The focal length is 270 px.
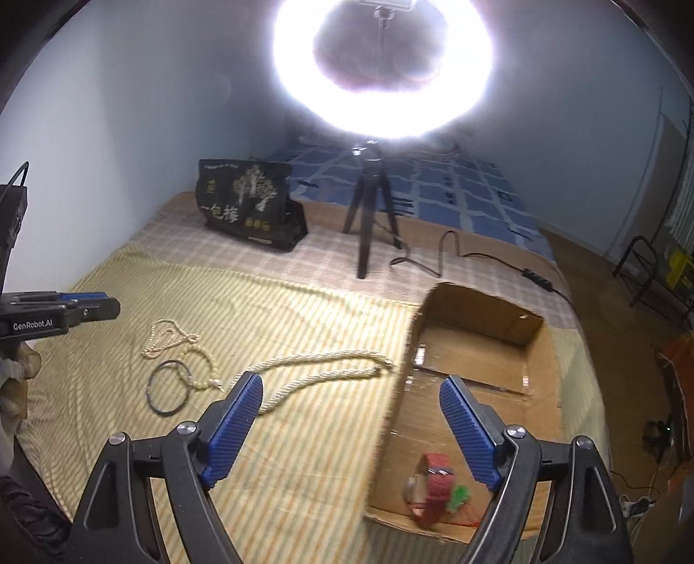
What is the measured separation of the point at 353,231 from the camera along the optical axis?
1.624ft

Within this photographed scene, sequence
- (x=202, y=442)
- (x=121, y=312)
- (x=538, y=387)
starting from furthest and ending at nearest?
(x=121, y=312) → (x=538, y=387) → (x=202, y=442)

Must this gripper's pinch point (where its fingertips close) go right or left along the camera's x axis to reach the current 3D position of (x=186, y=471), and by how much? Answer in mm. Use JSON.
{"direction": "left", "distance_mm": 41}

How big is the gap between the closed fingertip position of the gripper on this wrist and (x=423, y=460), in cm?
14.9

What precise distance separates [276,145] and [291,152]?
109 millimetres

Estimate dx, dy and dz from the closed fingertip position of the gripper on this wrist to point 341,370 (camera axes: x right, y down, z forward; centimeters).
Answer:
(-1.0, 3.9, 15.6)

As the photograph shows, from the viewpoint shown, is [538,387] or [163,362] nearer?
[538,387]

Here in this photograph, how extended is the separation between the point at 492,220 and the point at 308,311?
579 millimetres

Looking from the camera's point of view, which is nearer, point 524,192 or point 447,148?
point 447,148

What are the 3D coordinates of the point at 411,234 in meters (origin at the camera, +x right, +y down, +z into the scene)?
(0.122, -0.131, 0.500)

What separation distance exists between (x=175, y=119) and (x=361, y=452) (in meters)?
0.795

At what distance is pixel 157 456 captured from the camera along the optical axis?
5.1cm

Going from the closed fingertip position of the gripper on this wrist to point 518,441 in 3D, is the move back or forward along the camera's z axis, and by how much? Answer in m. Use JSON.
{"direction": "back", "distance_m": 0.070}

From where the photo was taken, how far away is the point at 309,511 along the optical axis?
18.2 centimetres

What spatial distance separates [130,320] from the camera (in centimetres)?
30.6

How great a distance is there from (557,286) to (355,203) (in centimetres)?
44.1

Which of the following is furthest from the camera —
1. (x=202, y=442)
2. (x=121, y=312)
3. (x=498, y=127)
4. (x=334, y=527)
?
(x=498, y=127)

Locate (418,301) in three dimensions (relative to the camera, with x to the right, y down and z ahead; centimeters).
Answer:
(9.8, 0.0, 37.3)

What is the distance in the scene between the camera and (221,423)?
70mm

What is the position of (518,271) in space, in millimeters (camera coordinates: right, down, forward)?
(331, -58, 445)

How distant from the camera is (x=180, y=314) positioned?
0.326 meters

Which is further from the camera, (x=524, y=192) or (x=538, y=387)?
(x=524, y=192)

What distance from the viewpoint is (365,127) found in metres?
0.297

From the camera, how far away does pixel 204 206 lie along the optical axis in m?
0.448

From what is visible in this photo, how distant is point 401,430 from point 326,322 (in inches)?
6.30

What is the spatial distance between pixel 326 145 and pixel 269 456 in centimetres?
113.8

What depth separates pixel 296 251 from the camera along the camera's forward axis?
44.0cm
